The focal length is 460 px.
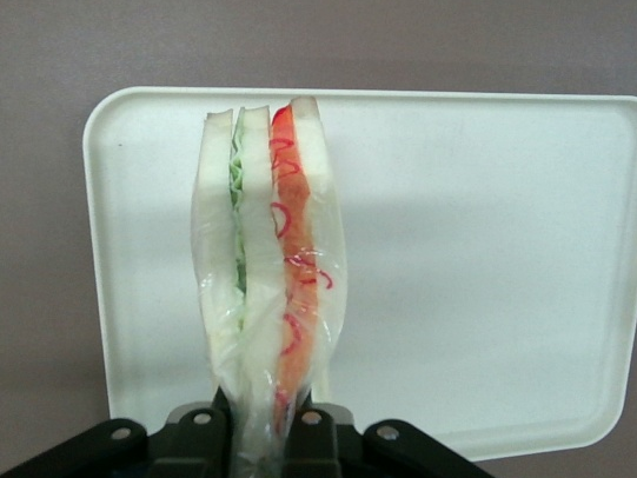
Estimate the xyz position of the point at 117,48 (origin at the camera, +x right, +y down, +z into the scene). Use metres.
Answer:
(-0.114, -0.108, 0.253)

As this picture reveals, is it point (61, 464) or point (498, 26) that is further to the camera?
point (498, 26)

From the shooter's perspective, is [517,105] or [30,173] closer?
[30,173]

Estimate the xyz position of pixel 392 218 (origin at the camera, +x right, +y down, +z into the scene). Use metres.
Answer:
(0.049, -0.014, 0.304)

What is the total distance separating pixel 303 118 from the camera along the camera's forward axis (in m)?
0.20

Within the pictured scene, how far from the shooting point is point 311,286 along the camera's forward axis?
0.509 ft

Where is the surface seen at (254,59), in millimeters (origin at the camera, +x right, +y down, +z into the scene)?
(-38, -106, 268)

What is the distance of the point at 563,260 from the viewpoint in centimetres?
33.8

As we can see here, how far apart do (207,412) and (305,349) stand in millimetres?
38

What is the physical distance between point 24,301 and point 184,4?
0.20m

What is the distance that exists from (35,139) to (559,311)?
0.37 metres

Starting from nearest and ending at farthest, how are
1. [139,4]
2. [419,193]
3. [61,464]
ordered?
[61,464] → [139,4] → [419,193]

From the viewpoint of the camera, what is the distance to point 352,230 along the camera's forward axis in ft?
0.99

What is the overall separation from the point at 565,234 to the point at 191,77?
0.28 meters

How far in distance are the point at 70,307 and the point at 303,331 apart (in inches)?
7.77

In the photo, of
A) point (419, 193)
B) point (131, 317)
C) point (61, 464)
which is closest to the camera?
point (61, 464)

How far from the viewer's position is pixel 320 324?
151 millimetres

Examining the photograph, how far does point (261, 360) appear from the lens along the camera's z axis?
14.2 centimetres

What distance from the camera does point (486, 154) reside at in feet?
1.01

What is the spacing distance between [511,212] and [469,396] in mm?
141

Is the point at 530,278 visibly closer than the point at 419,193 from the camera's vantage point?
No

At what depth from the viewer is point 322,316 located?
0.15m

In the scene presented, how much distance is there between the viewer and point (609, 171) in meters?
0.33
